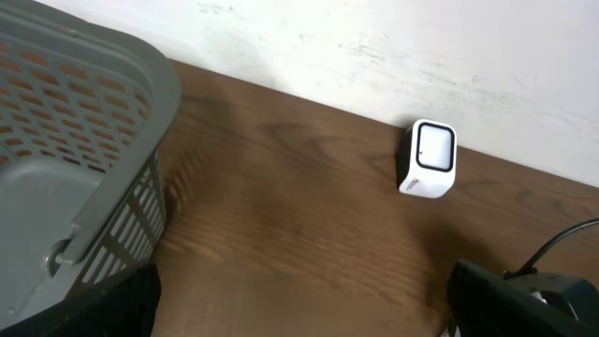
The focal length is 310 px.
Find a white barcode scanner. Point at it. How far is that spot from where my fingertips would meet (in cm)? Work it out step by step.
Where the fingertips would meet: at (298, 276), depth: about 9.5 cm
White barcode scanner: at (429, 140), depth: about 53.8 cm
Forward = object depth - fingertip depth = 53.8 - 9.5 = 44.3 cm
Right of the fingertips: about 22.7 cm
Down from the fingertips: about -8.3 cm
Straight-line distance = sqrt(forward^2 + right^2 + down^2) = sqrt(44.3^2 + 22.7^2 + (-8.3)^2) = 50.5 cm
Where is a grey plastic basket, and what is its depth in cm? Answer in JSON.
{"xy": [90, 89], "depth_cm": 31.3}
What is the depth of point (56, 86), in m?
0.318
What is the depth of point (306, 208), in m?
0.514
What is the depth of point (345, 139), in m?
0.602
